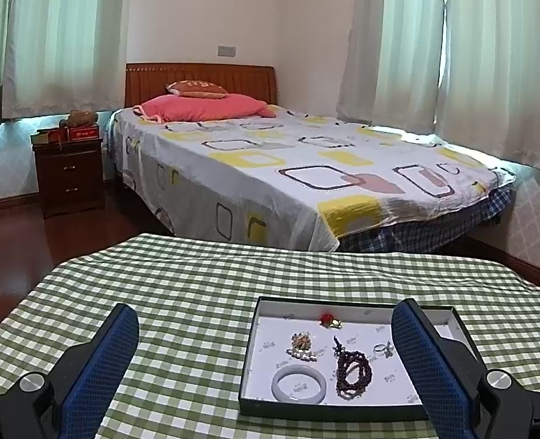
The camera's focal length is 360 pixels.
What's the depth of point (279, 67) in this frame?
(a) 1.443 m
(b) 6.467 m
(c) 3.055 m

c

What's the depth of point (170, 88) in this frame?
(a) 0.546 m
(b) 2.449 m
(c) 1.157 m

b

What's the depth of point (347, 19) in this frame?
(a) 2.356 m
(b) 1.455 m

a

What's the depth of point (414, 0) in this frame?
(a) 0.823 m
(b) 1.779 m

b

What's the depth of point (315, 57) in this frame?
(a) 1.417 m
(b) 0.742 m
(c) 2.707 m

c

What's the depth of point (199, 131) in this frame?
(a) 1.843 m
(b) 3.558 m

a

